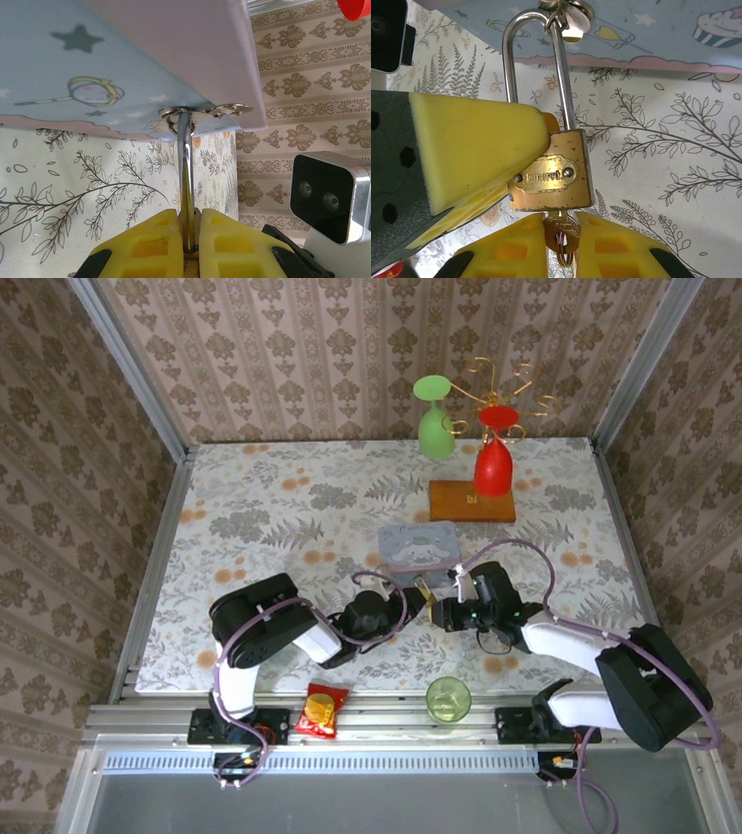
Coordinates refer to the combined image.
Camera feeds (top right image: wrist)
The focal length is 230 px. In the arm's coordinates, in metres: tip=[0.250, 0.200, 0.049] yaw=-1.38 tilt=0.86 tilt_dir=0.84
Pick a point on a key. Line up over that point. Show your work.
Key: at (561, 227)
Where the gripper would land: (600, 215)
Error right in the image ≈ 0.007 m (as if seen from straight overhead; perspective puts the point's pixel left of the landing spot)
Error up in the image ≈ 0.002 m
Image right, in the arm's axes = (cos(yaw), sin(yaw)) = (cos(-1.38), sin(-1.38)) = (0.190, -0.982)
Image up, in the arm's axes = (-sin(yaw), cos(yaw)) = (0.982, 0.190)
Move = error right · image right + error up · image up = 0.007 · (0.190, -0.982) + 0.002 · (0.982, 0.190) = (0.003, -0.006) m
Goal = tip + move = (0.250, 0.200) + (0.003, -0.006) = (0.253, 0.194) m
Distance to move = √(0.003² + (-0.006)²) = 0.007 m
Lined up before moving (within 0.02 m)? 0.007 < 0.02, so yes
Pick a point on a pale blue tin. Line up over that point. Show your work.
Pale blue tin: at (649, 23)
Where the gripper would land: (600, 215)
Error right in the image ≈ 0.043 m
Error up in the image ≈ 0.071 m
Image right, in the arm's axes = (cos(yaw), sin(yaw)) = (cos(-1.38), sin(-1.38)) = (0.190, -0.982)
Image up, in the arm's axes = (-sin(yaw), cos(yaw)) = (0.982, 0.190)
Move = error right · image right + error up · image up = 0.043 · (0.190, -0.982) + 0.071 · (0.982, 0.190) = (0.078, -0.029) m
Goal = tip + move = (0.250, 0.200) + (0.078, -0.029) = (0.328, 0.171) m
Distance to move = √(0.078² + (-0.029)²) = 0.083 m
Lined up before moving (within 0.02 m)? 0.083 ≥ 0.02, so no
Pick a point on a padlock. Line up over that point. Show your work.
Padlock: at (551, 176)
Where the gripper would land: (600, 215)
Error right in the image ≈ 0.011 m (as if seen from straight overhead; perspective puts the point's pixel left of the landing spot)
Error up in the image ≈ 0.018 m
Image right, in the arm's axes = (cos(yaw), sin(yaw)) = (cos(-1.38), sin(-1.38)) = (0.190, -0.982)
Image up, in the arm's axes = (-sin(yaw), cos(yaw)) = (0.982, 0.190)
Move = error right · image right + error up · image up = 0.011 · (0.190, -0.982) + 0.018 · (0.982, 0.190) = (0.020, -0.007) m
Goal = tip + move = (0.250, 0.200) + (0.020, -0.007) = (0.270, 0.193) m
Distance to move = √(0.020² + (-0.007)²) = 0.021 m
Lined up before moving (within 0.02 m)? 0.021 ≥ 0.02, so no
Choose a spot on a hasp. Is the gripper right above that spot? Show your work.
Hasp: at (565, 12)
Where the gripper would land: (600, 215)
Error right in the image ≈ 0.018 m (as if seen from straight overhead; perspective puts the point's pixel left of the landing spot)
Error up in the image ≈ 0.078 m
Image right, in the arm's axes = (cos(yaw), sin(yaw)) = (cos(-1.38), sin(-1.38)) = (0.190, -0.982)
Image up, in the arm's axes = (-sin(yaw), cos(yaw)) = (0.982, 0.190)
Move = error right · image right + error up · image up = 0.018 · (0.190, -0.982) + 0.078 · (0.982, 0.190) = (0.080, -0.003) m
Goal = tip + move = (0.250, 0.200) + (0.080, -0.003) = (0.330, 0.197) m
Distance to move = √(0.080² + (-0.003)²) = 0.080 m
Lined up (within 0.02 m)? 0.080 ≥ 0.02, so no
